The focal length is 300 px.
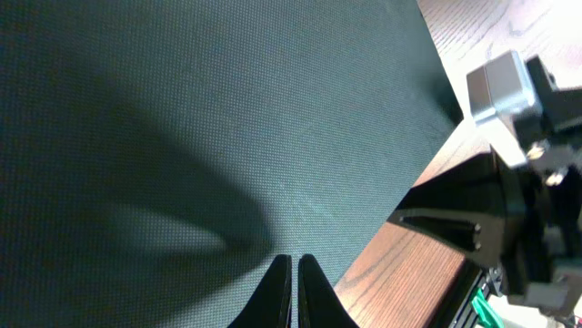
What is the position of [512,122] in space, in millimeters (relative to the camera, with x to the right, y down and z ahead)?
(91, -17, 121)

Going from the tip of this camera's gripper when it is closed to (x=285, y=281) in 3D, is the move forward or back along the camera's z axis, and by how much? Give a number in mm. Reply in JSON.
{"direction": "back", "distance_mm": 21}

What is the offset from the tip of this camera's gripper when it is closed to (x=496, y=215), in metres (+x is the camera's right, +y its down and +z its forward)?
(0.110, -0.006, 0.062)

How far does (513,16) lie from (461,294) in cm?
37.1

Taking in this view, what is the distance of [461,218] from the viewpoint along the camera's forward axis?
172mm

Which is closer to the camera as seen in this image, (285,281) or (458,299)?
(285,281)

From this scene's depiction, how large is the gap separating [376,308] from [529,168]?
8.29 inches

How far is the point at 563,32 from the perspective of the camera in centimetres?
50.0

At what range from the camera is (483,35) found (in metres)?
0.36

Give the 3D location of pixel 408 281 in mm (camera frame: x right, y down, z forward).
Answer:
(122, 123, 311)

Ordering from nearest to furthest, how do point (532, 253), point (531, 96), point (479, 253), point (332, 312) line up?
point (332, 312)
point (531, 96)
point (532, 253)
point (479, 253)

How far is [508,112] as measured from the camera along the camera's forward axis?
12.0 cm

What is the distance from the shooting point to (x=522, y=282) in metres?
0.16

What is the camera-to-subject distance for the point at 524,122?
12.0cm

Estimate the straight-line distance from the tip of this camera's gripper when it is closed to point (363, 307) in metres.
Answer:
0.22

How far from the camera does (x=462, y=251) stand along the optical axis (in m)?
0.20

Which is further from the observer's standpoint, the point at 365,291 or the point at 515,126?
the point at 365,291

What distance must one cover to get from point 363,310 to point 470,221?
15.4 cm

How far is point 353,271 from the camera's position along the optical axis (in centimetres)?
26.5

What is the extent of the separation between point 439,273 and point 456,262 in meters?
0.04

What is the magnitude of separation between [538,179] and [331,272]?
0.13 metres

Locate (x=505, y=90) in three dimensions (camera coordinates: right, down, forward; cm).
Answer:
(9.0, -3.1, 12.4)

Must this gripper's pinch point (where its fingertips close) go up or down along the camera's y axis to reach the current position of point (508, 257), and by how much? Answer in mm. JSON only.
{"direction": "down", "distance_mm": 21}

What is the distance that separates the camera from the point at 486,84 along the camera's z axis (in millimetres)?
134

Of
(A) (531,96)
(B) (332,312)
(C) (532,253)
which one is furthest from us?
(C) (532,253)

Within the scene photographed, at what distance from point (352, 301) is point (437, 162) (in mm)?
175

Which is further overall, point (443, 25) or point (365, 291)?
point (443, 25)
